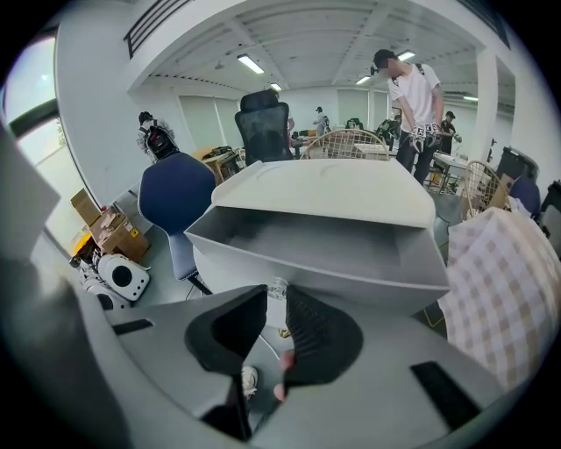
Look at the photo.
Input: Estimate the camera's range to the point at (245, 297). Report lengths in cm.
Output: 8.1 centimeters
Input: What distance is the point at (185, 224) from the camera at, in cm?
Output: 69.1 centimeters
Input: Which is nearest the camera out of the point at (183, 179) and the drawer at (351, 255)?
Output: the drawer at (351, 255)
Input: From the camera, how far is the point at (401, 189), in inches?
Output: 4.5 inches
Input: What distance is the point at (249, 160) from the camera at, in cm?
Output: 123.4 centimeters
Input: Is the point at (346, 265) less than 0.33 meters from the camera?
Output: yes
